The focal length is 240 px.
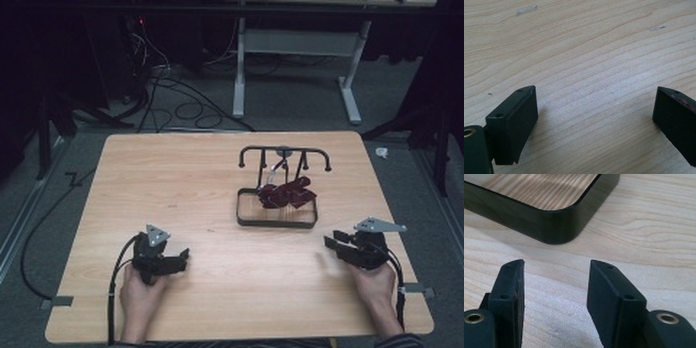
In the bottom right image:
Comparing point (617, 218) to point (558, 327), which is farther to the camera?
point (617, 218)

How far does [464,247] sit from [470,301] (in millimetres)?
46

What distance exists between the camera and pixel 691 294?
0.469ft

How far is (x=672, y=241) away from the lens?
0.543 ft

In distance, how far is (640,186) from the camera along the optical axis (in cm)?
19.8

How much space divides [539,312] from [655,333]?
80 mm

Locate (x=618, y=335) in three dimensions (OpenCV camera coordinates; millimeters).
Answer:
(12, 24, 78)

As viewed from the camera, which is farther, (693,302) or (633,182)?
(633,182)

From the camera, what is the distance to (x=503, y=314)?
2.71 inches

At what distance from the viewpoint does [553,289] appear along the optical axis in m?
0.143

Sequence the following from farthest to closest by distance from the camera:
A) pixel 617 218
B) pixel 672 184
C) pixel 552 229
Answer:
pixel 672 184 → pixel 617 218 → pixel 552 229

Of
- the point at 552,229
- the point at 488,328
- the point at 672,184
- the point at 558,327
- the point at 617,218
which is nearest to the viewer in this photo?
the point at 488,328

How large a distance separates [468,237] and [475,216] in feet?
0.073

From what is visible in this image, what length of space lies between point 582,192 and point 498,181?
0.230 feet

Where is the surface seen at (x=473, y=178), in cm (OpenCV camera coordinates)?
(-9.1, -7.0, 19.4)

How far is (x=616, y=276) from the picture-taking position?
0.286 ft

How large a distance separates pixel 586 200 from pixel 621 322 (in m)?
0.095

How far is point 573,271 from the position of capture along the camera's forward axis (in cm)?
15.1

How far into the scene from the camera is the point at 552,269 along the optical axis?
15.1 cm

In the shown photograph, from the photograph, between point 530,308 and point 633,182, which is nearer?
point 530,308

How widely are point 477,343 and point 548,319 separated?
7.8 centimetres

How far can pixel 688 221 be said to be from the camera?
17.5 cm

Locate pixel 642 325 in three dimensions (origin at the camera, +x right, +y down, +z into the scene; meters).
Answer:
(0.019, 0.020, 0.076)
